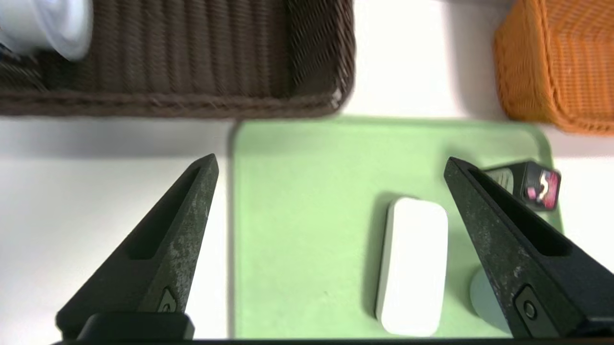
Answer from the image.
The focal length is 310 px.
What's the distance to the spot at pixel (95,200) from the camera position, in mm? 279 mm.
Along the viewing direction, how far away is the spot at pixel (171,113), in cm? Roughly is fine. 21 cm.
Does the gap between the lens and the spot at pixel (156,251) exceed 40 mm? Yes.
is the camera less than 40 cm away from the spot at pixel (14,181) Yes.
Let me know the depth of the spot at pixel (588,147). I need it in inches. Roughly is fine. 16 in.
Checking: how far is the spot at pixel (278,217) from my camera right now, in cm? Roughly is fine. 31 cm.
